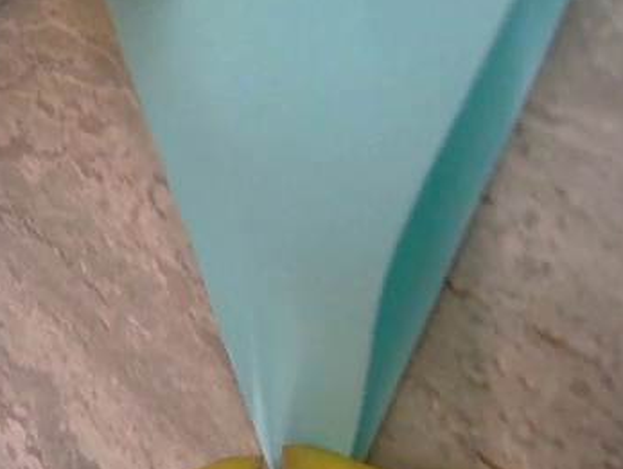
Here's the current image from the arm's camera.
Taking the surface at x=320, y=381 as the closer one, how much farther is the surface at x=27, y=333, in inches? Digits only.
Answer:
1.1
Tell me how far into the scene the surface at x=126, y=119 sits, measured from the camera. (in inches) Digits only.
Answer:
3.9
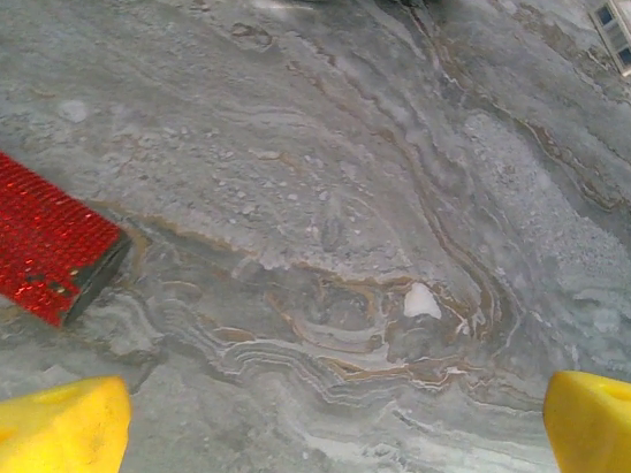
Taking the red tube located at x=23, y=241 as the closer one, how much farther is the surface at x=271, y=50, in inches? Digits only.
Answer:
3.6
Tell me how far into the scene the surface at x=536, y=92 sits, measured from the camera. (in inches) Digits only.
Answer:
11.9
